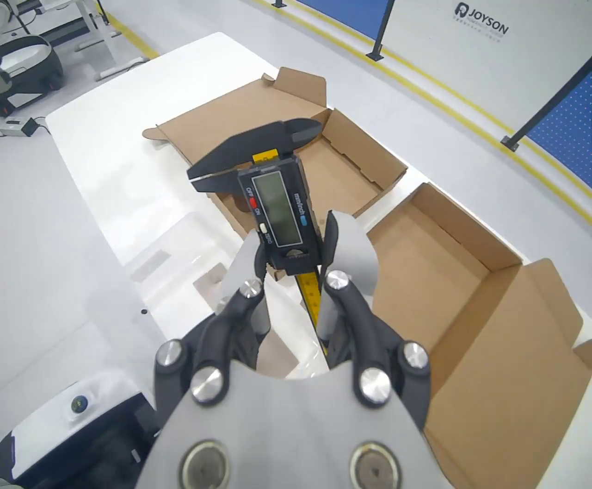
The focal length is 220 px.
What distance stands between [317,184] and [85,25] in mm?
3518

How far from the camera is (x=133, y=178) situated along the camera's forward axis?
0.465 m

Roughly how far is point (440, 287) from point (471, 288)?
0.061 metres

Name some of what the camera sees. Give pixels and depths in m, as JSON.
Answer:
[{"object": "digital caliper", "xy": [277, 214], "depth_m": 0.107}]

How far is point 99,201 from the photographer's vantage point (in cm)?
44.0

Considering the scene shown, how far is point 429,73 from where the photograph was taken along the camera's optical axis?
1.918 m

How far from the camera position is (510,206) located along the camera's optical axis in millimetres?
1456

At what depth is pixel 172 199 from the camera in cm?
44.7

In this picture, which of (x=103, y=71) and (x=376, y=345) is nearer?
(x=376, y=345)

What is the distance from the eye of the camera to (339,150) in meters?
0.498

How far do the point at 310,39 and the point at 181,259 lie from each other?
9.134 feet

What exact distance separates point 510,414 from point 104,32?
3029 millimetres

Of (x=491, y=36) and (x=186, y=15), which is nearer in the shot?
(x=491, y=36)

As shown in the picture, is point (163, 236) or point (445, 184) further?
point (445, 184)

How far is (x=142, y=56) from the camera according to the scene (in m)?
2.005

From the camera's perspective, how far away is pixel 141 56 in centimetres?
201.8

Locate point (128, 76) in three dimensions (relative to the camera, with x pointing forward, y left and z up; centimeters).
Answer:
(60.6, 49.0, 46.8)

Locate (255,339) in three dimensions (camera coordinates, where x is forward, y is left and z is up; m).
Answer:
(0.090, 0.016, -0.042)
